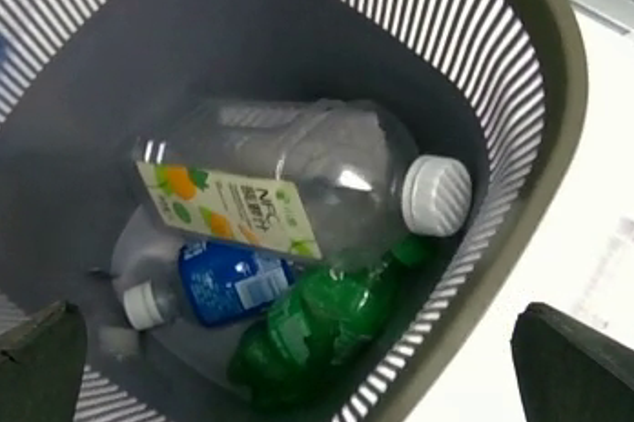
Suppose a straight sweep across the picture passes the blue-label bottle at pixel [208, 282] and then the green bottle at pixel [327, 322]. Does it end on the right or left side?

right

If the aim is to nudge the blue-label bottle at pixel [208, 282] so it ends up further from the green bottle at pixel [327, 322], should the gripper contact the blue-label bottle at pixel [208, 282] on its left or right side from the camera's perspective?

right

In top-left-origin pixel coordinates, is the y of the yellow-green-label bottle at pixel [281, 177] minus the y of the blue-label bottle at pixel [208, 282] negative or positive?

negative

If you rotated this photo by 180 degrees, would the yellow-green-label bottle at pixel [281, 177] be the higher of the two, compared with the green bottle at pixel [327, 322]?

no

